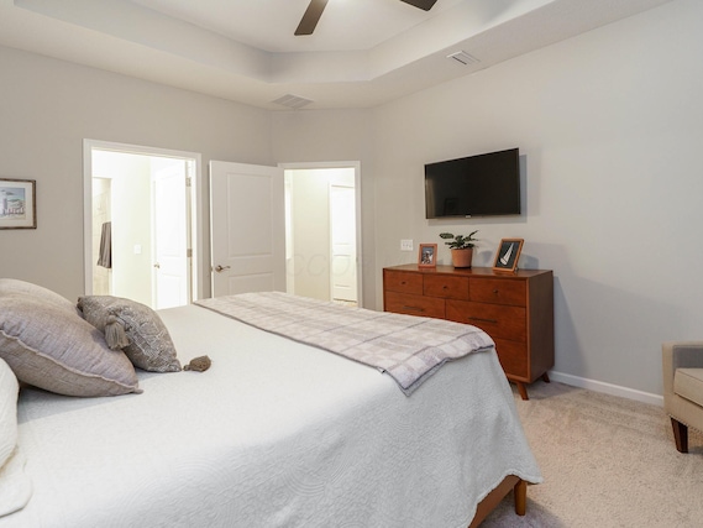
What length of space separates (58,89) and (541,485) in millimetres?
4245

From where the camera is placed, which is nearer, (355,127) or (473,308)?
(473,308)

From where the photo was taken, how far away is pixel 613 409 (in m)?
2.67

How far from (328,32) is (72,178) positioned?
2410mm

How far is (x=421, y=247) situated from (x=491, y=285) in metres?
1.01

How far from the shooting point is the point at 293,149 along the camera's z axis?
464 centimetres

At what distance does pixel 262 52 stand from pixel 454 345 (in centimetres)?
339

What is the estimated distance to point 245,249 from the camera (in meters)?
4.31

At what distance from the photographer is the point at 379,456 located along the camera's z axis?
44.8 inches

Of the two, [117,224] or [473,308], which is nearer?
[473,308]

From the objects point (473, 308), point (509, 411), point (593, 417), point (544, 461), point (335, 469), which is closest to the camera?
point (335, 469)

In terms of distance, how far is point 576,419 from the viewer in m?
2.55

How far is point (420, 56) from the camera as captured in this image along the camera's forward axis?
3.31 meters

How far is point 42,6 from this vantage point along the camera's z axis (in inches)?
104

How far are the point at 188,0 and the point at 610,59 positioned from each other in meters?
3.03

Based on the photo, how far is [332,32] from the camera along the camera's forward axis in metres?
3.42

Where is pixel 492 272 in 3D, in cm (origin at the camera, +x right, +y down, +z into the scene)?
(111, 7, 318)

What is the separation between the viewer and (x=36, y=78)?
125 inches

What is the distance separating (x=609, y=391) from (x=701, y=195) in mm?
1457

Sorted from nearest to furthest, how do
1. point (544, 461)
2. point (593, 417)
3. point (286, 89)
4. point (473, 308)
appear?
point (544, 461) → point (593, 417) → point (473, 308) → point (286, 89)

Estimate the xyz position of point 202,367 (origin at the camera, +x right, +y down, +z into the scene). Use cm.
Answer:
(-49, 34, 135)

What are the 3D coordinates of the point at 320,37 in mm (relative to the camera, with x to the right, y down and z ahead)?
(-262, -1944, 3509)

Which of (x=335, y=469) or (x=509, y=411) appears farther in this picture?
(x=509, y=411)
